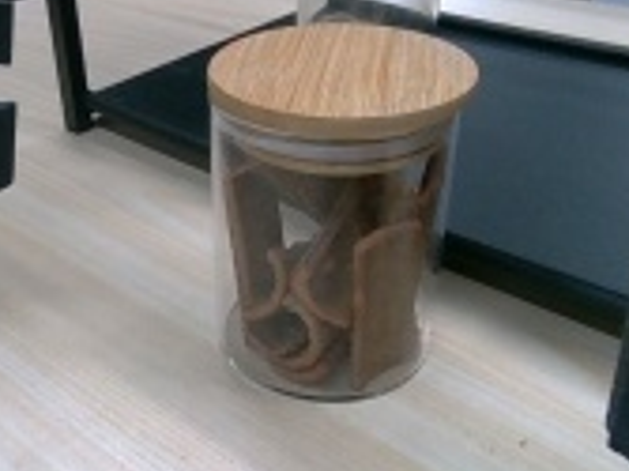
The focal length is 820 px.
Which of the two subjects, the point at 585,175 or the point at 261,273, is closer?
the point at 261,273

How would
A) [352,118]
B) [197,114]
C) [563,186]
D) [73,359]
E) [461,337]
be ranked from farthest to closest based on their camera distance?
1. [197,114]
2. [563,186]
3. [461,337]
4. [73,359]
5. [352,118]

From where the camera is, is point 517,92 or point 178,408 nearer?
point 178,408

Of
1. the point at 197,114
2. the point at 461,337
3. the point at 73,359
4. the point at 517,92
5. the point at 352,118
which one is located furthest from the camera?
the point at 517,92

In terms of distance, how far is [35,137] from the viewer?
0.372 meters

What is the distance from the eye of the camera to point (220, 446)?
21.9 cm

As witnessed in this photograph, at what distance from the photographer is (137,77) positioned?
406mm

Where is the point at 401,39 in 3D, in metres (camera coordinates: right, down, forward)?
(0.023, -0.054, 0.232)

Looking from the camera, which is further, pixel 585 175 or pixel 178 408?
pixel 585 175

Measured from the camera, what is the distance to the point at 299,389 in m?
0.235

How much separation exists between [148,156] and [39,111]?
0.080 meters

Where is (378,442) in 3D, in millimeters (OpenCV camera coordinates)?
(16, 54, 224)

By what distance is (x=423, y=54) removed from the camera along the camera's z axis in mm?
222

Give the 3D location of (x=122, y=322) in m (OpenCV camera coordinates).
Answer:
(-0.062, 0.028, 0.261)

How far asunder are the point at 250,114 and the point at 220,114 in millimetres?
14

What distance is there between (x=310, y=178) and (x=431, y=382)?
79mm

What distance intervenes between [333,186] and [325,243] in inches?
0.67

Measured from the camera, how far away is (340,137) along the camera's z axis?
19.1 centimetres

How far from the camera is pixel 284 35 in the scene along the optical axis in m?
0.233

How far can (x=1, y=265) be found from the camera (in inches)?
11.13

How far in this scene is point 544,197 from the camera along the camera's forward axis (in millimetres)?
319

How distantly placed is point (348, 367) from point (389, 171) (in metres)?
0.060

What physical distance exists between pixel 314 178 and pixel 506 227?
0.395 feet
